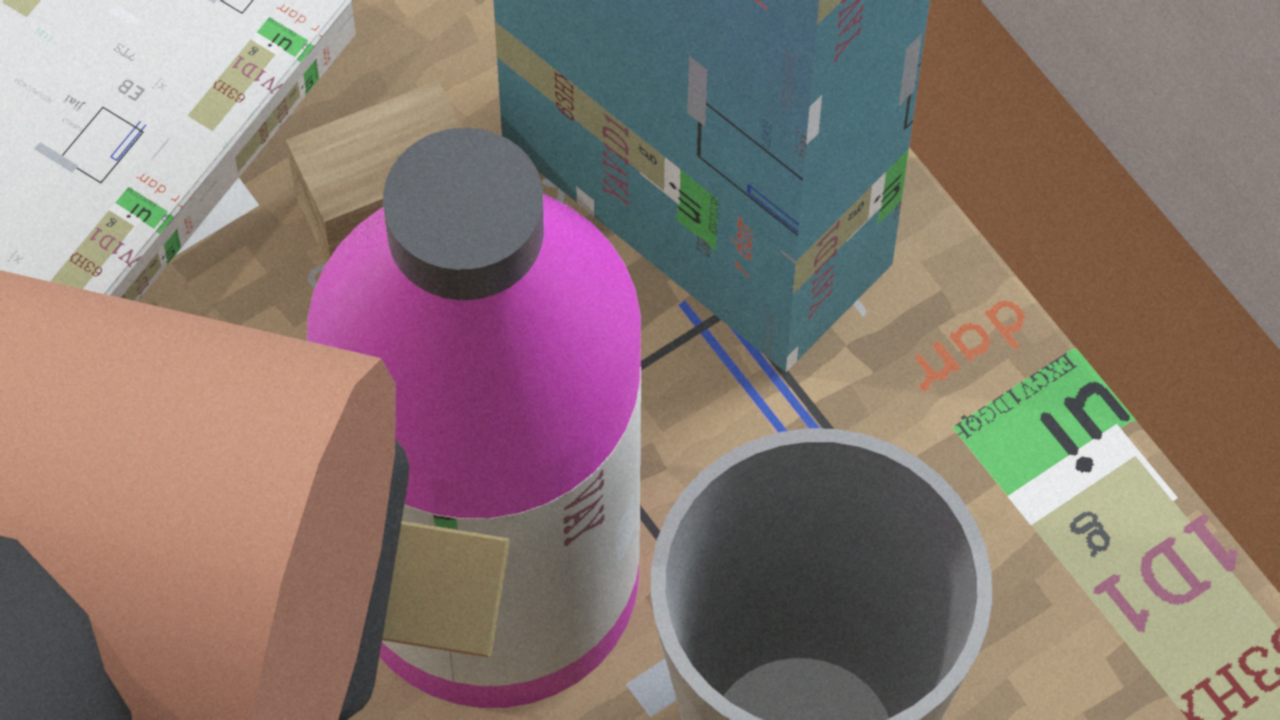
Input: the bottle @ 503,400 vs the point at 920,123, which is further away
Output: The point at 920,123
Input: Next, the distance between the point at 143,278 and the bottle @ 503,400. (in inches)
Output: 7.6 inches
Input: Range to the point at 885,532 in inches?
Output: 31.4 inches
